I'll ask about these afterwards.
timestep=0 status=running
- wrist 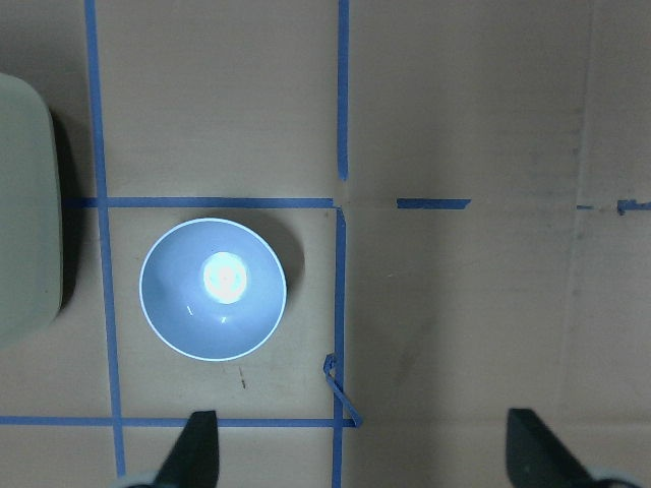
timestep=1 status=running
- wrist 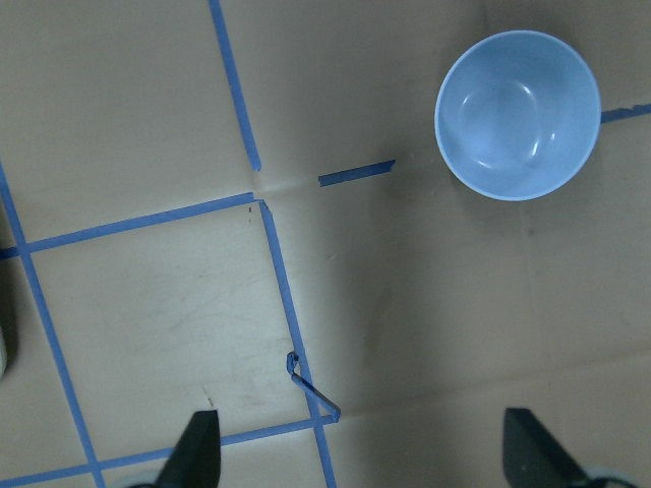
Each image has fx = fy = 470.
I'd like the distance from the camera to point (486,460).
That's 49.3 centimetres.
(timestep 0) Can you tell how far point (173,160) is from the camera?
About 46.7 centimetres.
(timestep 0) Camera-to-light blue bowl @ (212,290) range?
Estimated at 49.0 centimetres.
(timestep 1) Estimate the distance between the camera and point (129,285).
Estimated at 46.2 centimetres.
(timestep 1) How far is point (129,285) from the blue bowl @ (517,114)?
I'd say 40.1 centimetres.
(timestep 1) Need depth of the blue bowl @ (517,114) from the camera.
It's roughly 42.6 centimetres from the lens.
